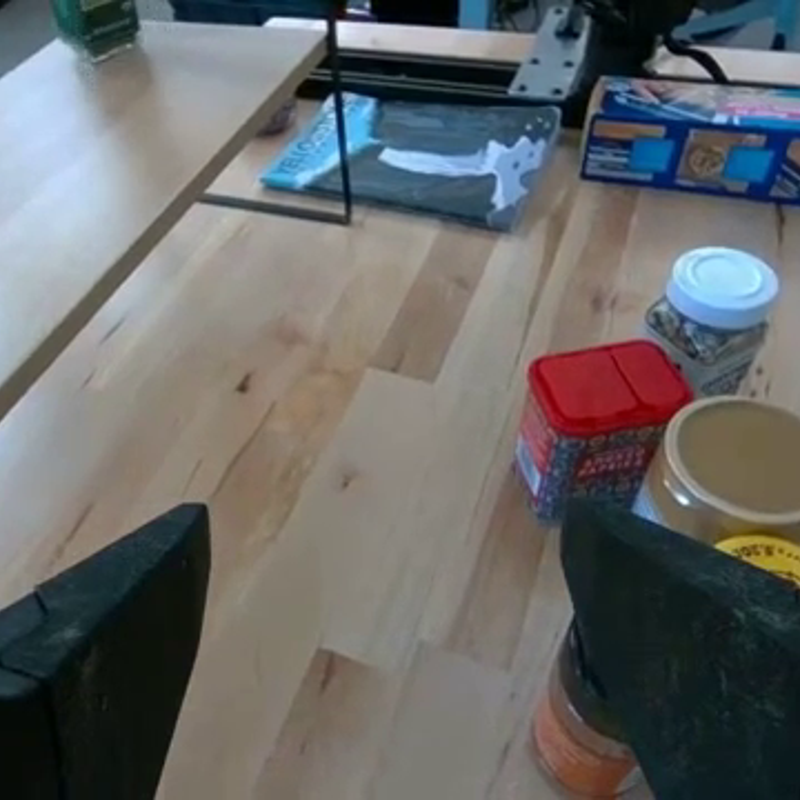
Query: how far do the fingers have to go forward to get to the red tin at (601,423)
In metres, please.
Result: 0.201 m
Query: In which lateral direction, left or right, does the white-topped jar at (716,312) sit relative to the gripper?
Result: right
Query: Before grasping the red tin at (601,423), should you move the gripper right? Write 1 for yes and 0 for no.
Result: 1
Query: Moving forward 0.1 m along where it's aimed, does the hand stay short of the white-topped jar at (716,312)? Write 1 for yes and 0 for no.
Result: 1
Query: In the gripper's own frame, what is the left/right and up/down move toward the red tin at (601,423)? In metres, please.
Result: right 0.117 m, down 0.061 m
